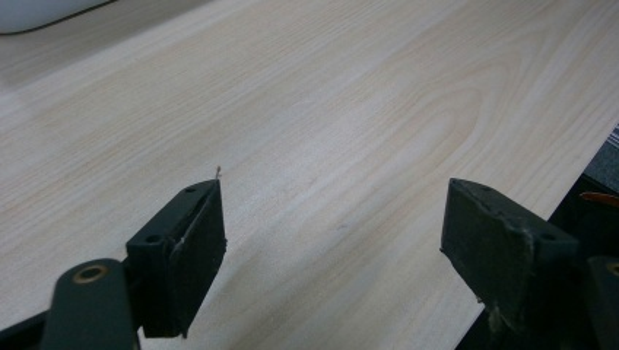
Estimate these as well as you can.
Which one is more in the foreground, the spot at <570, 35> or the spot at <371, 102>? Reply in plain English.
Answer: The spot at <371, 102>, by the look of it.
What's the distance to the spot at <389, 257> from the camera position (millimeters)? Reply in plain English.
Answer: That's 125 mm.
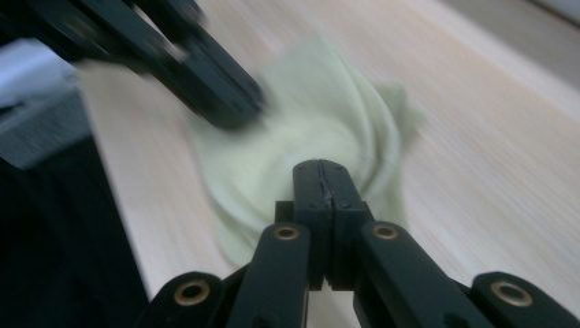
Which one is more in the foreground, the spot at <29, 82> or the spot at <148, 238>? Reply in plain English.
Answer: The spot at <148, 238>, by the look of it.
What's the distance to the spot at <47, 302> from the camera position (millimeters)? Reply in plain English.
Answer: That's 212 mm.
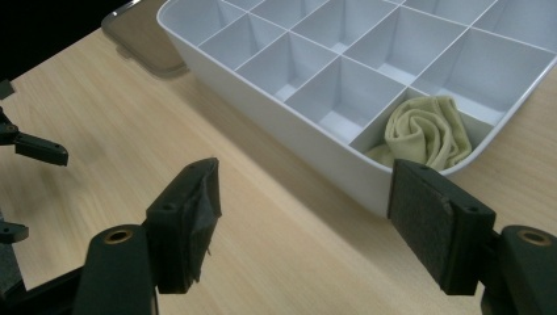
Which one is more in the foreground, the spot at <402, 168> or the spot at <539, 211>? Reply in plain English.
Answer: The spot at <402, 168>, by the look of it.
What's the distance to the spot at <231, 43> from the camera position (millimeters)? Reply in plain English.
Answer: That's 303 mm.
